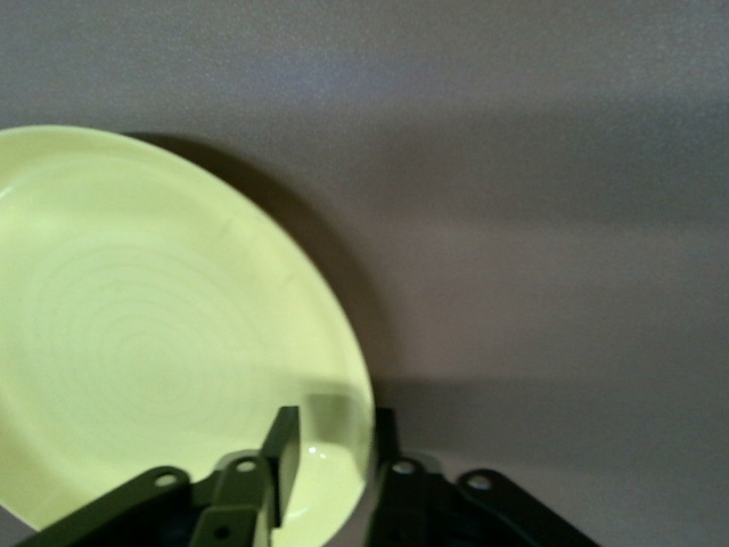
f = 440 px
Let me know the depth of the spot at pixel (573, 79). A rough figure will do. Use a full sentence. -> The spot at pixel (573, 79) is at a depth of 4 in.
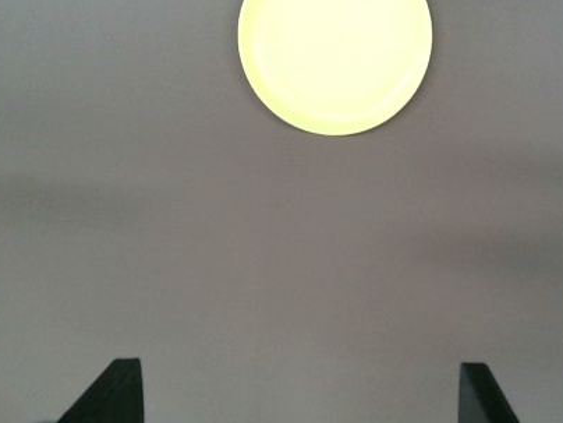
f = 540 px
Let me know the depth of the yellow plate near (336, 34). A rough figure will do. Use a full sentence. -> The yellow plate near (336, 34) is at a depth of 20 in.
